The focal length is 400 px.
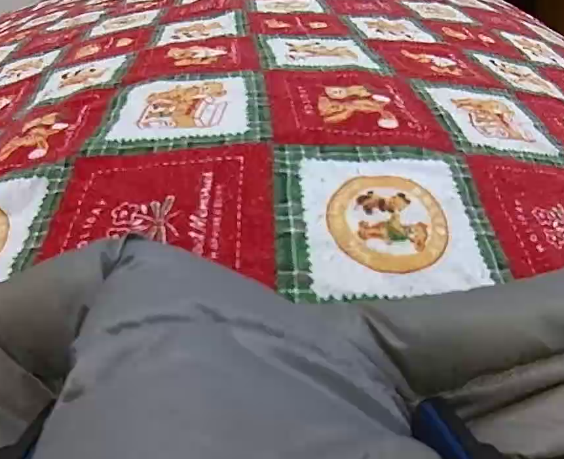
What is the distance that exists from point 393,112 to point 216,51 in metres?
0.153

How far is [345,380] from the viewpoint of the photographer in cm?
7.9

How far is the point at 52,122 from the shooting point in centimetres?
21.8

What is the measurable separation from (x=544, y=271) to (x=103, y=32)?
0.462 m

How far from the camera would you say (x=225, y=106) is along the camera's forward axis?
215 millimetres

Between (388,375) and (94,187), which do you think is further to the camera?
(94,187)

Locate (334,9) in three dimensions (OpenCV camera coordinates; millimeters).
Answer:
(65, -255, 412)

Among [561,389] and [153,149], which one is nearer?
[561,389]

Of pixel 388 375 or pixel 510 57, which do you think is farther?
pixel 510 57

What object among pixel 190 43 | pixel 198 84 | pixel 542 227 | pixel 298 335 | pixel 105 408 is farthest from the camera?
pixel 190 43

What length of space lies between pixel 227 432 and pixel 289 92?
20.7cm

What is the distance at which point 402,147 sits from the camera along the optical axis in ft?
0.629

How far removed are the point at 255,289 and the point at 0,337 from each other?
0.071 meters

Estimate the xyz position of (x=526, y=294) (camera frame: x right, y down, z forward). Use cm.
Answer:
(7.5, 1.7, 10.5)

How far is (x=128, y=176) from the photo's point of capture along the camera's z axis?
171 mm

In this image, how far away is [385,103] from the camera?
22.6 cm

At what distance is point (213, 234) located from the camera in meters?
0.147

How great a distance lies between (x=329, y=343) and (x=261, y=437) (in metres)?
0.033

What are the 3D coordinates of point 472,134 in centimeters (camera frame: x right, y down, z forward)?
(11.0, -5.7, 20.9)

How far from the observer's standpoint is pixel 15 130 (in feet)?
0.738

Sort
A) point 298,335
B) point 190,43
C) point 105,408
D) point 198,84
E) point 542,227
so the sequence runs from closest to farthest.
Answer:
point 105,408, point 298,335, point 542,227, point 198,84, point 190,43

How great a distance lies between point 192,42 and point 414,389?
31.9 cm

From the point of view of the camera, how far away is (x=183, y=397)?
0.192ft
